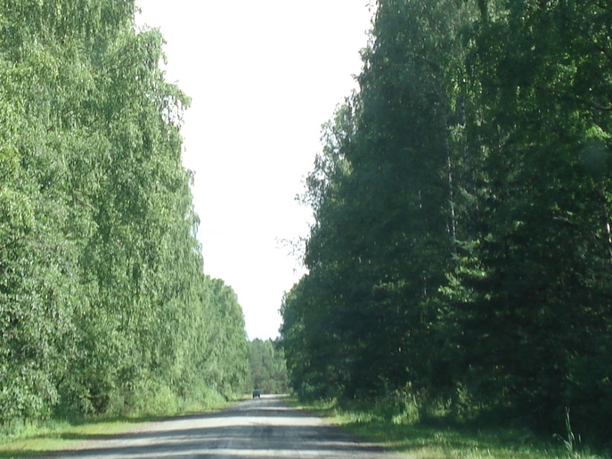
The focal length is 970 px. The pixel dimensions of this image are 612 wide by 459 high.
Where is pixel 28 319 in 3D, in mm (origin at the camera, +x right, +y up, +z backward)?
(-6809, -2205, -23469)

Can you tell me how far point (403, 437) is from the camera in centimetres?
2375

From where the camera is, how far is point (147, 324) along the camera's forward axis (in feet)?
110

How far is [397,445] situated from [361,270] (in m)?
13.2

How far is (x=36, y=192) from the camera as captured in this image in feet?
75.6

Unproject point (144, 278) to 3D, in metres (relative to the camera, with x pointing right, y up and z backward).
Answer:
(-5.08, -1.54, -30.31)

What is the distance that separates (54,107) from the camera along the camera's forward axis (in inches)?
1042

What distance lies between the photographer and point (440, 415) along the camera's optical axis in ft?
92.8

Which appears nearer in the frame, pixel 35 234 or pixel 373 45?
pixel 35 234

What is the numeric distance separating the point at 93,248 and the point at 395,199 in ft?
33.4

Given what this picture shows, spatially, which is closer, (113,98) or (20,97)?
(20,97)

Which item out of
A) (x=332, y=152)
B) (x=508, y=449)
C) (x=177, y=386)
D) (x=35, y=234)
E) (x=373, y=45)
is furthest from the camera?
(x=177, y=386)

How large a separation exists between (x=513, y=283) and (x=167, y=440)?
9.32 metres

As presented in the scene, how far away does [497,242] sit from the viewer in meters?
22.9

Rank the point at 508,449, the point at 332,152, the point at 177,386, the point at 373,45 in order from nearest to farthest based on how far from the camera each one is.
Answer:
1. the point at 508,449
2. the point at 373,45
3. the point at 332,152
4. the point at 177,386

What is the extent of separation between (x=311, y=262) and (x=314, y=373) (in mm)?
15799

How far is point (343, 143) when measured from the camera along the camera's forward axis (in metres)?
39.8

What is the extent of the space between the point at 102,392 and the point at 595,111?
2671 cm

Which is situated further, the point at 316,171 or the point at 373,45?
the point at 316,171

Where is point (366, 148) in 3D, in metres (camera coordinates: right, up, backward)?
(2.06, 2.78, -33.73)

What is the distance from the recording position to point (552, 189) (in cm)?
2151

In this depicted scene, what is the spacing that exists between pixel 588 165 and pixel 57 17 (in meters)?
14.6

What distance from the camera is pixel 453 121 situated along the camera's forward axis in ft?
104
